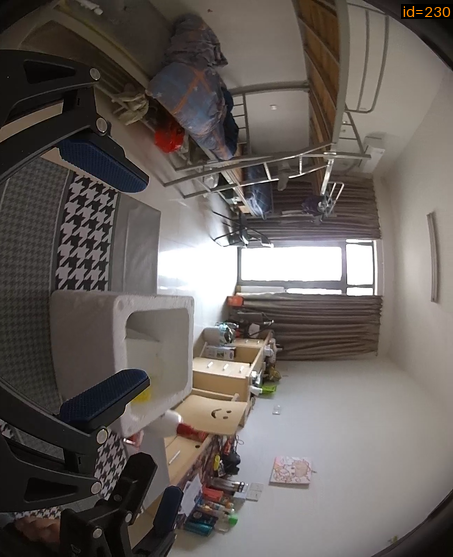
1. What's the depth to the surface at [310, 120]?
approx. 2.0 m
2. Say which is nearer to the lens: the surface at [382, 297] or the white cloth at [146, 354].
the white cloth at [146, 354]
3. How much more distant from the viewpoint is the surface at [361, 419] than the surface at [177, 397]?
approx. 1.1 m
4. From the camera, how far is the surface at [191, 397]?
approx. 1.4 m
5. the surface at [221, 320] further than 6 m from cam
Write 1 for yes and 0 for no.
0
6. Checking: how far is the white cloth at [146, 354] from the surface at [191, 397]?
approx. 1.2 m
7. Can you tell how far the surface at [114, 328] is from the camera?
approx. 0.2 m
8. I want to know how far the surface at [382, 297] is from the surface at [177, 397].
approx. 4.0 m
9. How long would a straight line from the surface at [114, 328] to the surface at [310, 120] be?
approx. 3.1 m
